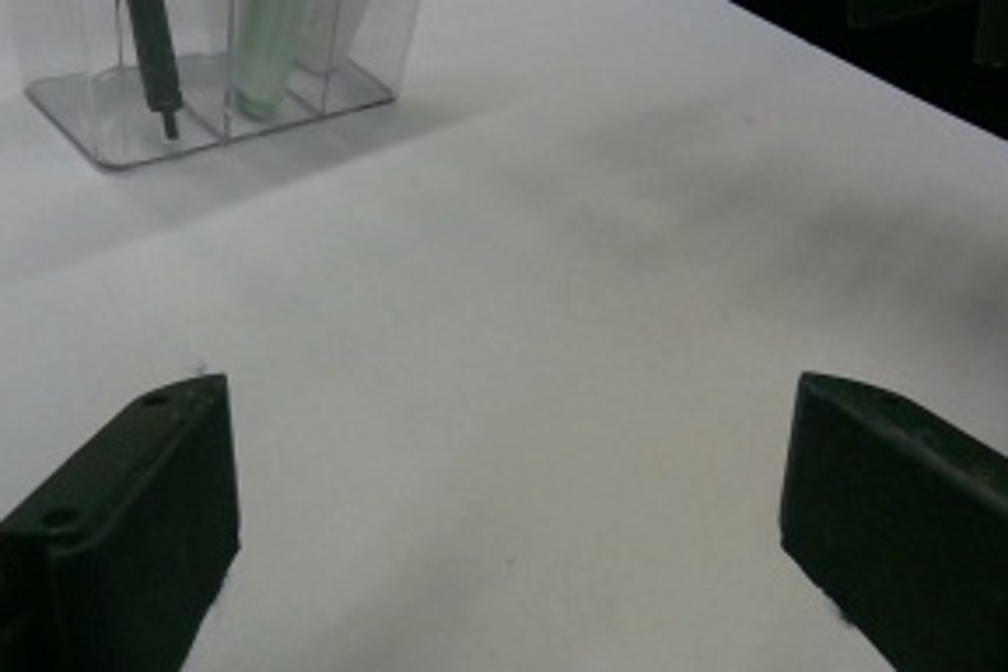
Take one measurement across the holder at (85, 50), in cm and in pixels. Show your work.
Real span ≈ 13.1 cm
Edge pixels: (19, 57), (404, 57)
Span in pixels = 404 - 19 = 385 px
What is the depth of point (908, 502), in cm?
7.9
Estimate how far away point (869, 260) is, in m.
0.313
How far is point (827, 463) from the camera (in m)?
0.091
